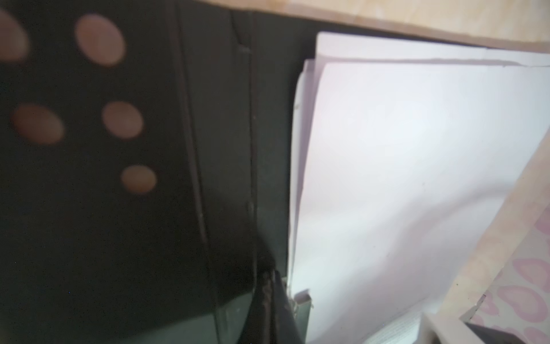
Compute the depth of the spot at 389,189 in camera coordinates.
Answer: 97 millimeters.
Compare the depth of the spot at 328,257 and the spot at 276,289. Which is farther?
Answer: The spot at 328,257.
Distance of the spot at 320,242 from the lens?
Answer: 95 millimeters.
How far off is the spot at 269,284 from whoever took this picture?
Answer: 82 millimeters.
